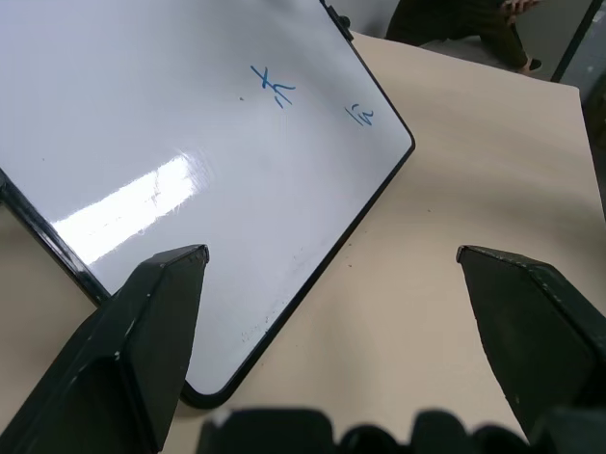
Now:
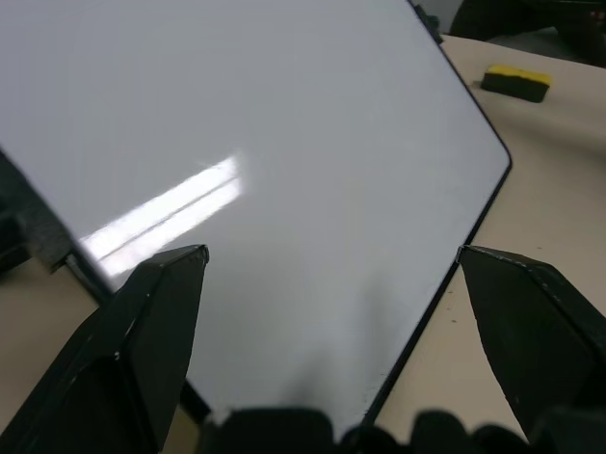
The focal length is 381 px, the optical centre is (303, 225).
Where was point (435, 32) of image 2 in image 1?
[346, 30]
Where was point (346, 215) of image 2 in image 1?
[255, 177]
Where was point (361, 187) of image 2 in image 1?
[270, 155]
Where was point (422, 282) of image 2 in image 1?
[323, 235]
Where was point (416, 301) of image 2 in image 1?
[317, 249]
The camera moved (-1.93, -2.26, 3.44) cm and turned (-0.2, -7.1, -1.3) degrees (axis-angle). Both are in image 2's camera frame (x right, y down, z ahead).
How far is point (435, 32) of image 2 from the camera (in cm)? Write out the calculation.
Same point in image 1: (346, 30)
Lens distortion: small
Corrected for the turn = (346, 30) rotated by (0.2, 7.1, 1.3) degrees = (399, 25)
Disparity in x = 399 - 435 = -36 px
Pixels from centre = 399 - 303 = 96 px
Depth = (focal length × move right - pixels from centre × move ahead) / disparity = (381 × (-1.93) - 96 × 3.44) / (-36) = (-735.33 - 330.24) / (-36) = -1065.57 / (-36) = 29.6 cm
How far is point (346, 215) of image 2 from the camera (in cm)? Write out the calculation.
Same point in image 1: (255, 177)
Lens distortion: small
Corrected for the turn = (255, 177) rotated by (0.2, 7.1, 1.3) degrees = (304, 175)
Disparity in x = 304 - 346 = -42 px
Pixels from centre = 304 - 303 = 1 px
Depth = (focal length × move right - pixels from centre × move ahead) / disparity = (381 × (-1.93) - 1 × 3.44) / (-42) = (-735.33 - 3.44) / (-42) = -738.77 / (-42) = 17.6 cm
